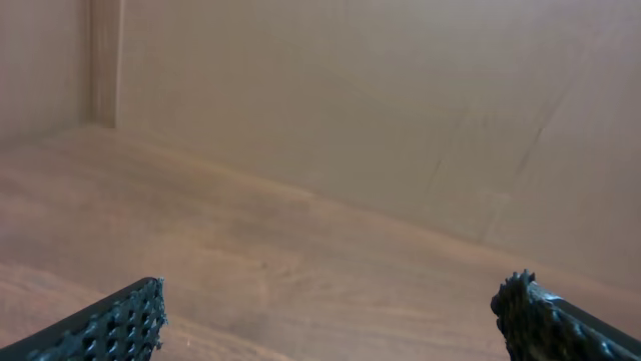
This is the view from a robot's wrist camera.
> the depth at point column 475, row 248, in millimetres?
Its depth is about 653 mm.
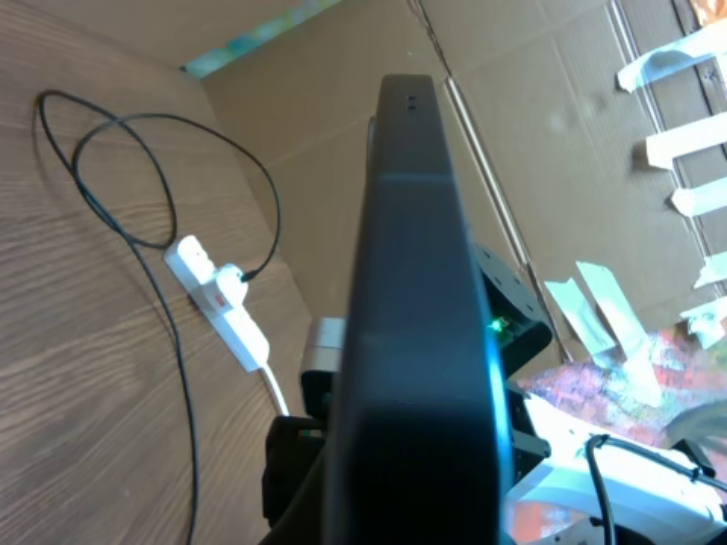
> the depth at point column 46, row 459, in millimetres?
Its depth is about 374 mm.
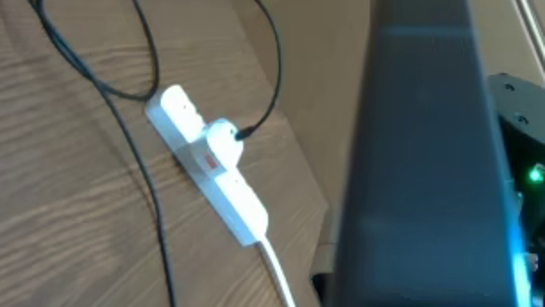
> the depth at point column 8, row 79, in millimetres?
Its depth is about 502 mm.
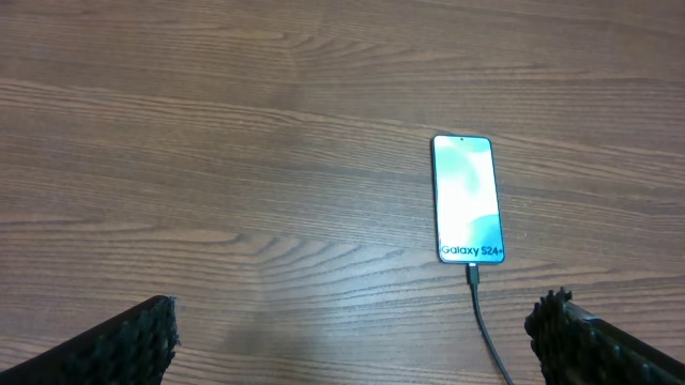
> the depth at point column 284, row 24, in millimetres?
Its depth is about 481 mm.
